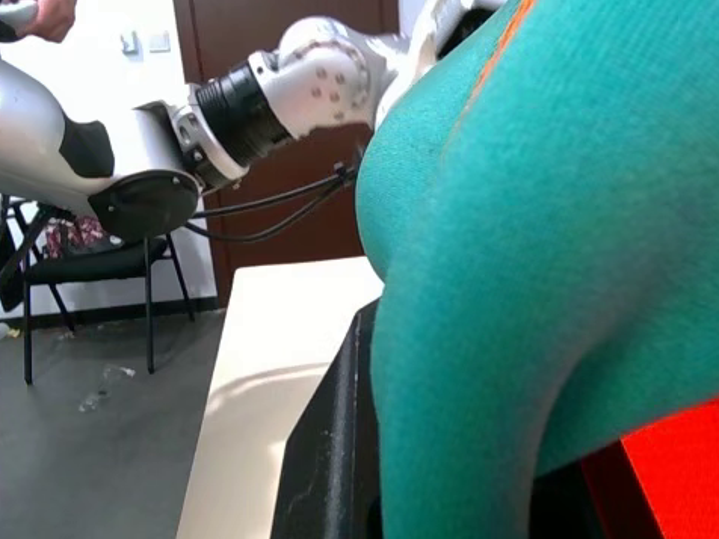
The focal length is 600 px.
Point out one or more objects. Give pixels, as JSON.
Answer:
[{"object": "dark chair", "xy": [103, 271]}]

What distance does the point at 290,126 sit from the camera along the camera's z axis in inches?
15.42

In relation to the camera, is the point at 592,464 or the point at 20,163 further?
the point at 20,163

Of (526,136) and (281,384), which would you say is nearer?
(526,136)

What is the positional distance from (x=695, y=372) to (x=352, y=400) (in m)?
0.034

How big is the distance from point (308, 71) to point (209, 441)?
0.258 metres

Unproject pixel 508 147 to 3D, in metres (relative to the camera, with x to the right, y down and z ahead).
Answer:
(0.012, -0.010, 0.049)

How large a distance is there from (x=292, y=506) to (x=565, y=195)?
0.041 metres

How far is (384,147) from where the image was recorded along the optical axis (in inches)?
3.57

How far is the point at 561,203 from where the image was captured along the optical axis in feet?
0.157

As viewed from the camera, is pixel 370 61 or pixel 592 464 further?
pixel 370 61

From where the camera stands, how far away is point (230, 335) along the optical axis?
1.870 feet

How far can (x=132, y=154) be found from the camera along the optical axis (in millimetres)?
369

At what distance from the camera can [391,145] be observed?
3.48 inches

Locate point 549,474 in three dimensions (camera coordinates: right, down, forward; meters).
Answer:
(0.020, 0.022, 0.062)

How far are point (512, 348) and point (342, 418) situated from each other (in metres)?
0.021

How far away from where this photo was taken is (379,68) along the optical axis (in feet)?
1.285

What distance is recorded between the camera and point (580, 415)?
0.057m
